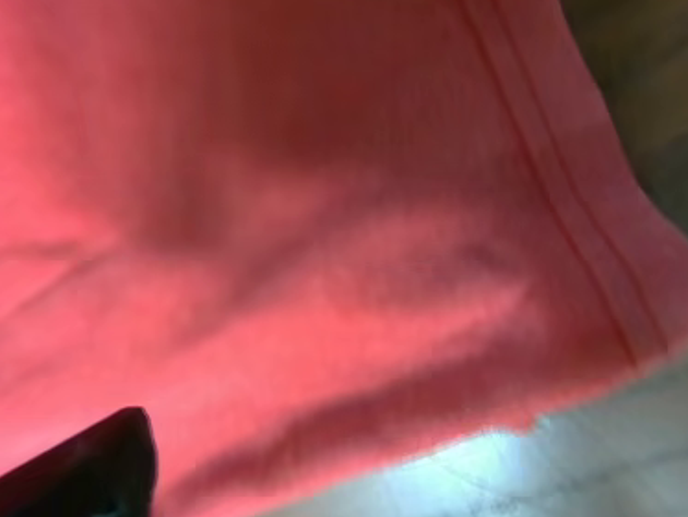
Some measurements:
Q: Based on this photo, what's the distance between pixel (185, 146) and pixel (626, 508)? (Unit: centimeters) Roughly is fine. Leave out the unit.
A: 14
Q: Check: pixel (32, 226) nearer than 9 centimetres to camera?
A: no
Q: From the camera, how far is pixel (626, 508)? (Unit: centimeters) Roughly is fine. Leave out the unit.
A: 14
